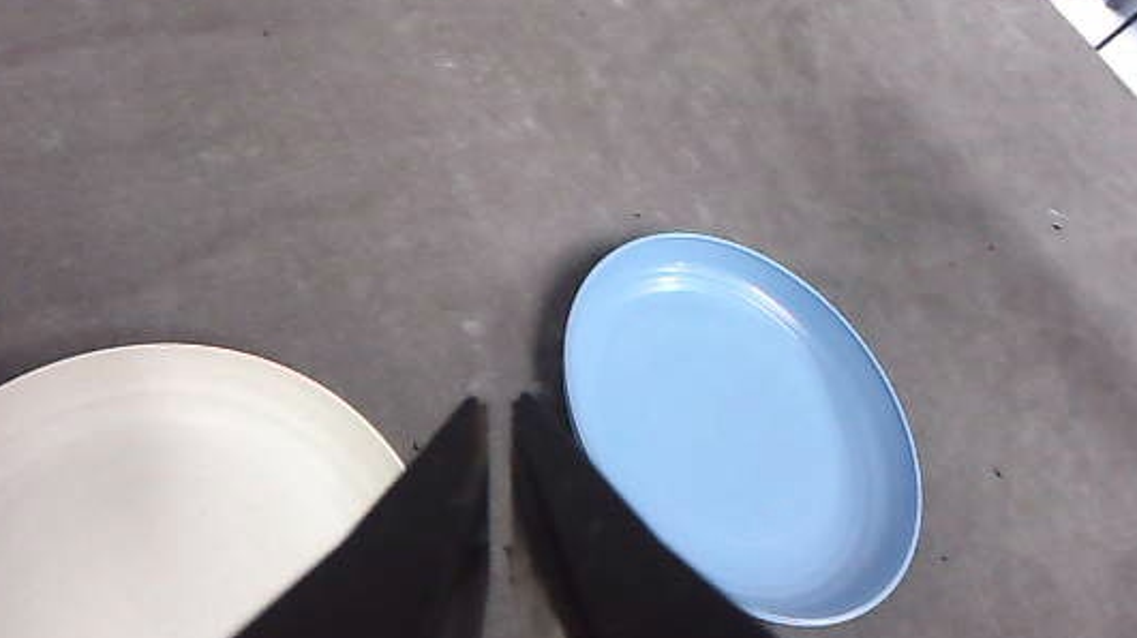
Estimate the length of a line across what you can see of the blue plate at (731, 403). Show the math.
True span ~ 19.7 cm
Edge pixels: (593, 269), (900, 577)
Span in the image = sqrt((900 - 593)**2 + (577 - 269)**2) = 435 px
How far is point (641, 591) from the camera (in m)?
0.078
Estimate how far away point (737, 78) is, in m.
0.680
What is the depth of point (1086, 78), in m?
0.906
